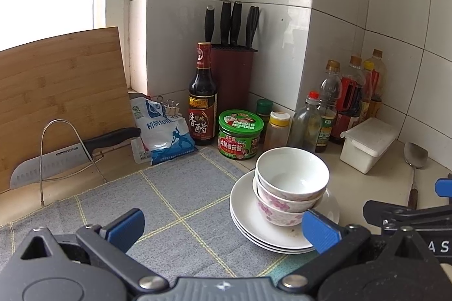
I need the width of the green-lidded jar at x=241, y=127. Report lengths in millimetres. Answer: 91 millimetres
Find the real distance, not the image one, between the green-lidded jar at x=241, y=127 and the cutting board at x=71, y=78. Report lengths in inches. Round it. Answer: 15 inches
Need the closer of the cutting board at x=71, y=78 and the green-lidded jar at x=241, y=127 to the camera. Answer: The cutting board
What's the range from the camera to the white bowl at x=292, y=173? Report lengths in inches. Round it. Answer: 15 inches
